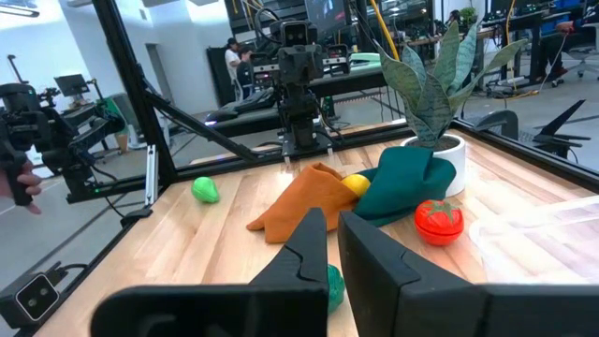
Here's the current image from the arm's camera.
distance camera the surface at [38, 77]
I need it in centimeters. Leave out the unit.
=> 401.2
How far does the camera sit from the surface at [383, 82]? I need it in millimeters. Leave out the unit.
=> 989
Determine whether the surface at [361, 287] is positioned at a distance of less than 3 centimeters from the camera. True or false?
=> False.
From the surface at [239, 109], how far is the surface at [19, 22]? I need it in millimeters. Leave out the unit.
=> 4612
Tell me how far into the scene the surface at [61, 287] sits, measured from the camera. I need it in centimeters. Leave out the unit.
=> 44.0
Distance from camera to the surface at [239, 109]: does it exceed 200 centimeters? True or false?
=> False.
